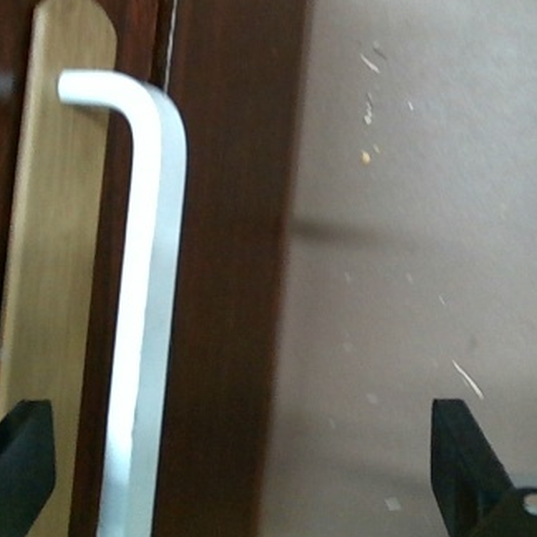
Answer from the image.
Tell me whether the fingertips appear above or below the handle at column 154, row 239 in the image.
The fingertips appear below the handle at column 154, row 239 in the image.
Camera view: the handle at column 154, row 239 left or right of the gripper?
I'm going with left.
